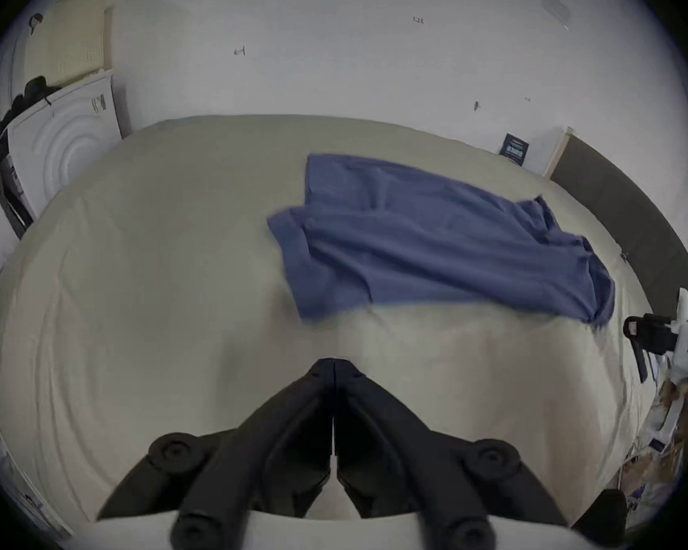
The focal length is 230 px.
What's the depth of the spot at pixel [366, 226] in this frame, in centimetres?
24.9
how far is it the spot at pixel [224, 217] to the spot at pixel [141, 199]
Give it in centimetres.
19.0
I'd like to know which is nearer the camera: the spot at pixel [422, 95] or the spot at pixel [486, 285].
spot at pixel [486, 285]
